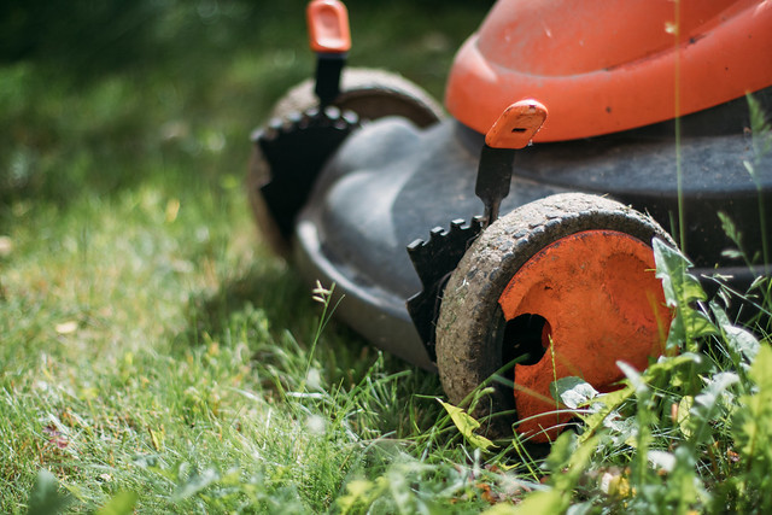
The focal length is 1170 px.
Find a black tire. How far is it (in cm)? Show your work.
Location: (495, 273)
Edges: (442, 381), (584, 195)
Apparent span = √((584 - 442)² + (381 - 195)²) = 234 px
True span ≈ 15.8 cm
Distance = focal length · true span / apparent span = 1170 · 15.8 / 234 = 79.0 cm
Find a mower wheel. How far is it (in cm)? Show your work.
Location: (550, 309)
Edges: (456, 403), (642, 215)
Apparent span = √((642 - 456)² + (403 - 215)²) = 264 px
True span ≈ 18.1 cm
Distance = focal length · true span / apparent span = 1170 · 18.1 / 264 = 80.2 cm
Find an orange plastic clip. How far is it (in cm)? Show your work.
Location: (516, 124)
Edges: (489, 146), (543, 105)
Apparent span = √((543 - 489)² + (146 - 105)²) = 68 px
True span ≈ 4.6 cm
Distance = focal length · true span / apparent span = 1170 · 4.6 / 68 = 79.1 cm
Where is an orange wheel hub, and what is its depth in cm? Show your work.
Location: (584, 317)
Edges: (524, 433), (627, 235)
Apparent span = √((627 - 524)² + (433 - 235)²) = 223 px
True span ≈ 15.4 cm
Distance = focal length · true span / apparent span = 1170 · 15.4 / 223 = 80.8 cm
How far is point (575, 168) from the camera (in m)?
0.91
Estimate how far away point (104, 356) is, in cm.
100.3
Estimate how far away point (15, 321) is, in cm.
103.7
